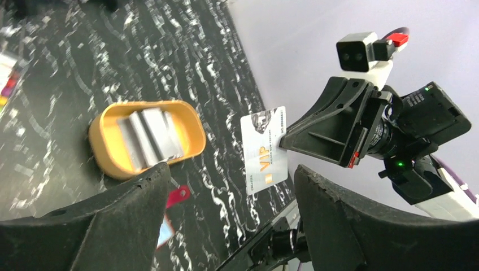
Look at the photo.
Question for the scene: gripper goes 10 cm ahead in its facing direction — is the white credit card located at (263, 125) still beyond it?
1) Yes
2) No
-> 2
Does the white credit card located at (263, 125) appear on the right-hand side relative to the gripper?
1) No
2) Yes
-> 2
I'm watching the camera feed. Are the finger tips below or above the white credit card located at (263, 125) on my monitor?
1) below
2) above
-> 1
